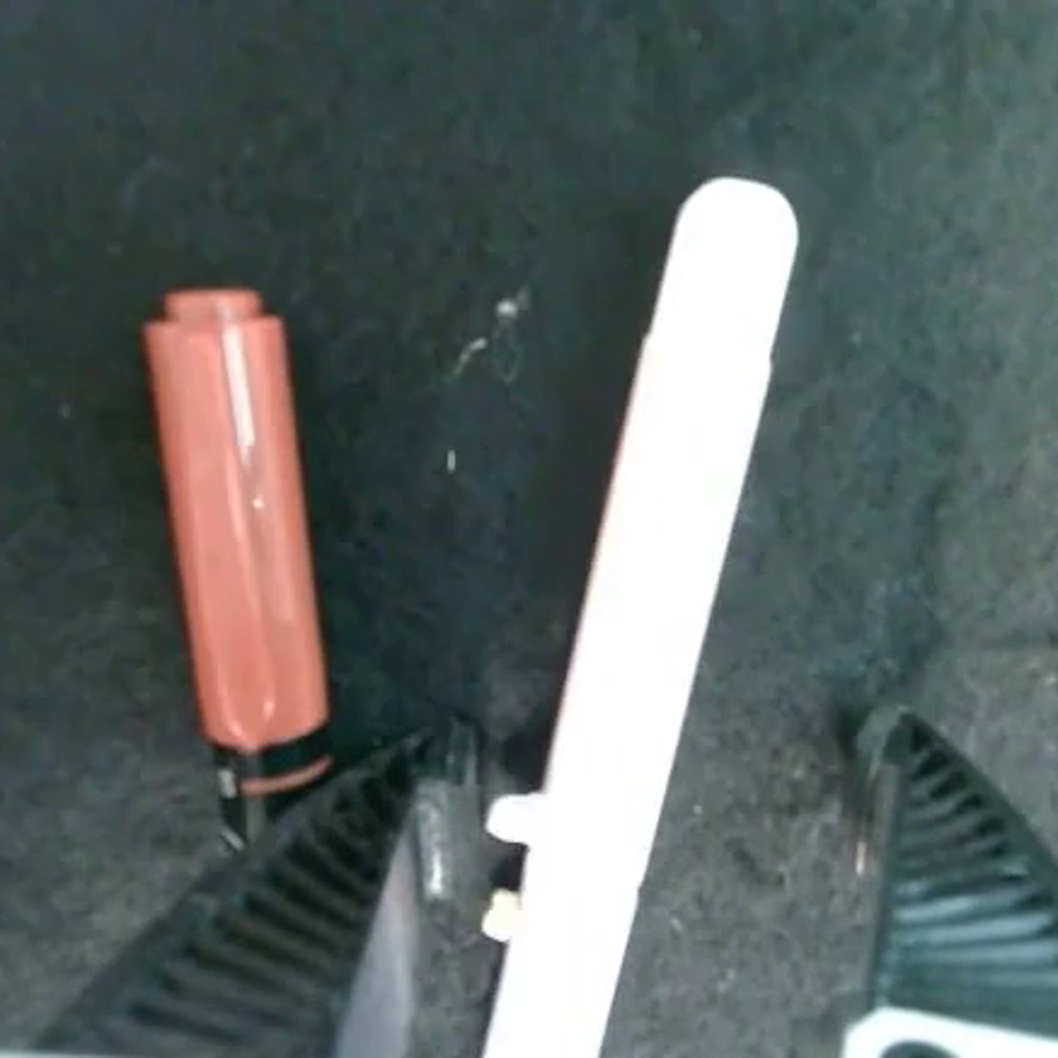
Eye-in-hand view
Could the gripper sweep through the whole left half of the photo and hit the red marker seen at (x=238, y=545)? yes
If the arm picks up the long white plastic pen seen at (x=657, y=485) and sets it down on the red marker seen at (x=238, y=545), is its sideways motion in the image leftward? yes
